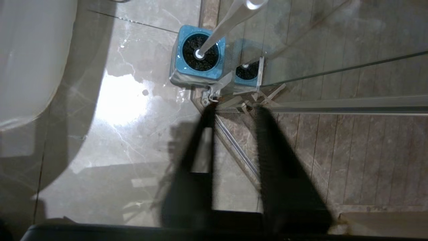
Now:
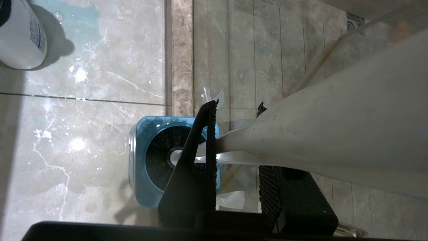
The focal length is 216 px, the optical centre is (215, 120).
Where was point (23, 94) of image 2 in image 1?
[115, 16]
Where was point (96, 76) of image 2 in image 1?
[156, 11]
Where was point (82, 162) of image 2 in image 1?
[143, 64]
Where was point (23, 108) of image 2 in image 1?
[114, 25]
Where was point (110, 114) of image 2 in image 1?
[161, 37]
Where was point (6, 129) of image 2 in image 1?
[105, 36]
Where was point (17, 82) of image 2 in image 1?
[112, 8]
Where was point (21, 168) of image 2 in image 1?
[111, 60]
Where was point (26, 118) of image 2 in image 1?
[115, 31]
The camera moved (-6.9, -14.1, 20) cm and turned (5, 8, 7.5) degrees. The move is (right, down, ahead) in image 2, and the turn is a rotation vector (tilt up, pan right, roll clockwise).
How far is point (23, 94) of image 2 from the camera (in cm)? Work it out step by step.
Match in image 1: (115, 16)
Lens distortion: small
With the camera's turn undone = (115, 16) rotated by (-5, -8, -7.5) degrees = (68, 47)
Shift in y = 47 − 94 = -47 px
Pixels from centre = 47 − 120 = -73 px
Depth = (focal length × move down − pixels from centre × move ahead) ÷ shift = (216 × (-14.1) − (-73) × 20) ÷ (-47) = (-3045.6 − (-1460)) ÷ (-47) = -1585.6 ÷ (-47) = 33.7 cm
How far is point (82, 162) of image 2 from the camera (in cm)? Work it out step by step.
Match in image 1: (143, 64)
Lens distortion: small
With the camera's turn undone = (143, 64) rotated by (-5, -8, -7.5) degrees = (103, 93)
Shift in y = 93 − 162 = -69 px
Pixels from centre = 93 − 120 = -27 px
Depth = (focal length × move down − pixels from centre × move ahead) ÷ shift = (216 × (-14.1) − (-27) × 20) ÷ (-69) = (-3045.6 − (-540)) ÷ (-69) = -2505.6 ÷ (-69) = 36.3 cm
